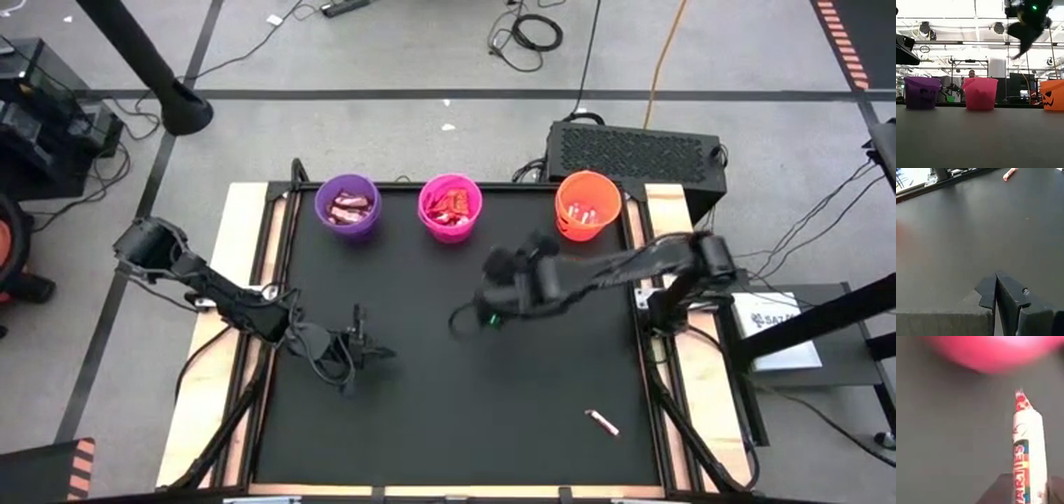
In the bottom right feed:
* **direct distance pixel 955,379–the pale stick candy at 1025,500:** 233 millimetres
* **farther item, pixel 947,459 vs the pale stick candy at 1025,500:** pixel 947,459
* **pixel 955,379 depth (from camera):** 318 millimetres
